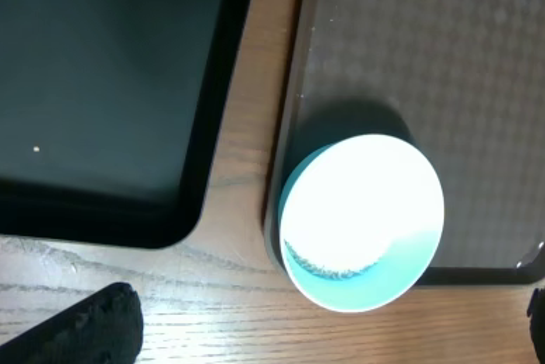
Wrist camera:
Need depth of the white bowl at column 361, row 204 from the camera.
approx. 13 inches
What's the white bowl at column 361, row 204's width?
approx. 5 inches
